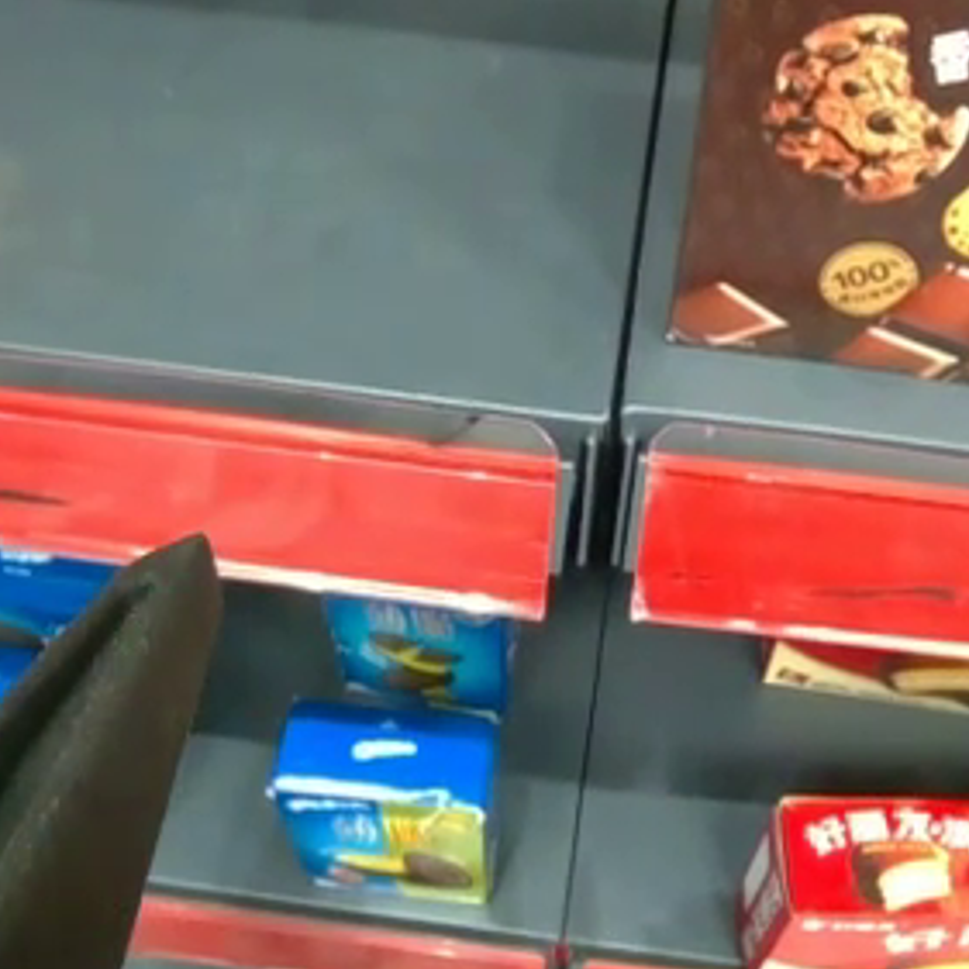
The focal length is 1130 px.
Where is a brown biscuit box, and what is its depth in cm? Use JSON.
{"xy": [946, 136], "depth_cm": 20.1}
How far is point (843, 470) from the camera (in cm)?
24.6
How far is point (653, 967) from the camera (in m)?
0.59
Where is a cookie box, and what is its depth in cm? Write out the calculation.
Pixel: (381, 787)
Opposite edges: (270, 792), (486, 808)
Size in the image = √((486 - 270)² + (808 - 792)²) = 217 px
Real size ≈ 9.7 cm
Distance = focal length · real size / size in the image = 1130 · 9.7 / 217 = 50.5 cm
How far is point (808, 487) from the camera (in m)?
0.24
